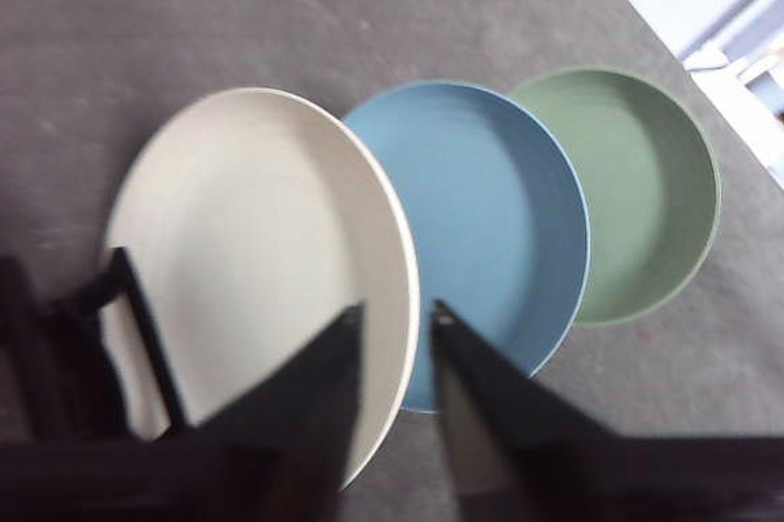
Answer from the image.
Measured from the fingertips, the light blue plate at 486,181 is 27.5 cm away.
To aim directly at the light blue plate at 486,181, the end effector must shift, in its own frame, down.
